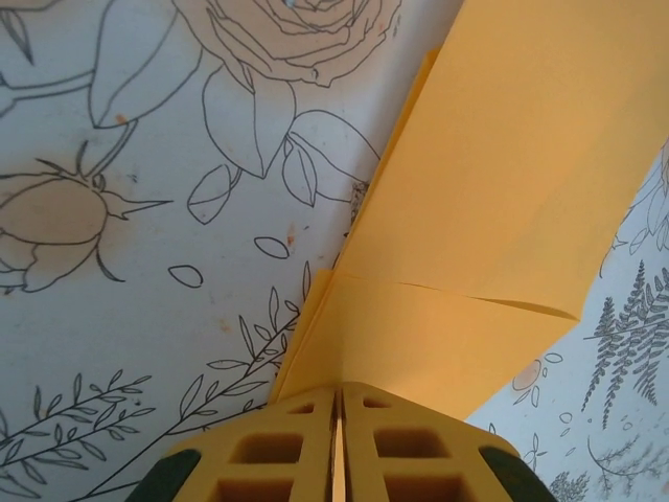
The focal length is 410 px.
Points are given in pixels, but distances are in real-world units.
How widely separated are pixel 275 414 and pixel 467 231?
0.058 meters

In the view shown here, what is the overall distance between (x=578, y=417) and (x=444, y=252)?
0.381 feet

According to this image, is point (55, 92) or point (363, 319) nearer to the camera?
point (55, 92)

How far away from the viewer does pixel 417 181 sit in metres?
0.085

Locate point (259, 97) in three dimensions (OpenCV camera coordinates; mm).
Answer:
(-11, -25, 67)

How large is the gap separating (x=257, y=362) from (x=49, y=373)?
3.5 cm

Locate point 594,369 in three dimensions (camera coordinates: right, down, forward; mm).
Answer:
(99, 44, 153)

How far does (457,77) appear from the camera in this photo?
0.267ft

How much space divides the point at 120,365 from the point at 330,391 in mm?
40

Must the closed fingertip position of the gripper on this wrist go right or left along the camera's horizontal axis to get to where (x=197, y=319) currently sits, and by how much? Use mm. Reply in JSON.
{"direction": "left", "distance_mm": 26}

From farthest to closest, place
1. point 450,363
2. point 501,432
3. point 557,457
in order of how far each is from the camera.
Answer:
point 557,457
point 501,432
point 450,363

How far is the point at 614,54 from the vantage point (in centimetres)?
10.0

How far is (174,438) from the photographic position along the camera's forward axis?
78mm

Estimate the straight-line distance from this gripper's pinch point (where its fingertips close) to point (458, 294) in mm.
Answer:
39

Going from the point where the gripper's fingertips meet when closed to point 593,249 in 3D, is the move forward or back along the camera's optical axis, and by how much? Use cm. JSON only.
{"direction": "forward", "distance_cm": 3.2}

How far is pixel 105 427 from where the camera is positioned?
0.071 metres

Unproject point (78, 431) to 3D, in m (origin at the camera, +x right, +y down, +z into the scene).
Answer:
(-0.043, 0.031, 0.069)

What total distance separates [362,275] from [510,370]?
2.74 inches

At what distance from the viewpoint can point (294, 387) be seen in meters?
0.087

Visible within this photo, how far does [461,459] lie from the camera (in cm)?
6.0

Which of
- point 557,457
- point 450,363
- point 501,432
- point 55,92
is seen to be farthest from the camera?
point 557,457

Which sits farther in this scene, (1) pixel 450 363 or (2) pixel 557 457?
(2) pixel 557 457

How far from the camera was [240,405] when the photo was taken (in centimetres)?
8.3

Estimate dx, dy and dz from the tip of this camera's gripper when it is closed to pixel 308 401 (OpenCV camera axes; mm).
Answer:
(-6, -5, -12)

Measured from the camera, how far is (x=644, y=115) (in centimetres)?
11.6

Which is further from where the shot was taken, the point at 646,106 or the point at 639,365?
the point at 639,365

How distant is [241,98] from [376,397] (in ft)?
0.199
